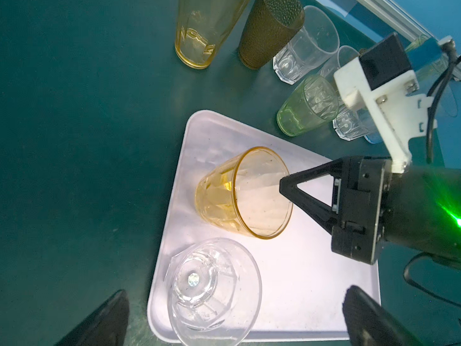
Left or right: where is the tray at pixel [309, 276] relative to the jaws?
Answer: right
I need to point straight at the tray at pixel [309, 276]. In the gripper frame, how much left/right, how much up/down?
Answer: right: 4.5 inches, then down: 7.3 inches
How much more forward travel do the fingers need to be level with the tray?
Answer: 6.4 inches
